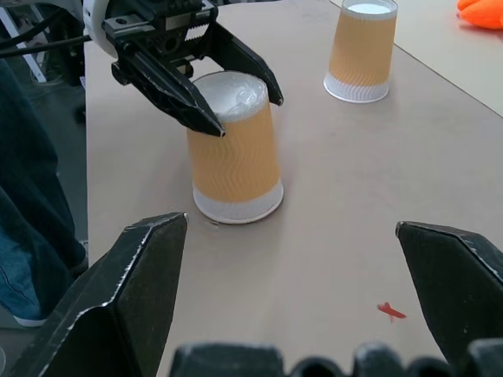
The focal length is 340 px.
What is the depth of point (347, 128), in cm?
34.6
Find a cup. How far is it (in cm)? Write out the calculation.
Position in the image: (357, 75)
Edges: (333, 47), (391, 53)
Apparent size = sqrt((391 - 333)**2 + (53 - 47)**2) = 58 px
Real size ~ 6.0 cm
Depth = focal length * real size / apparent size = 340 * 6.0 / 58 = 35.2 cm
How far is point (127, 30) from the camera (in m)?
0.190
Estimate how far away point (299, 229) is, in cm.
26.1
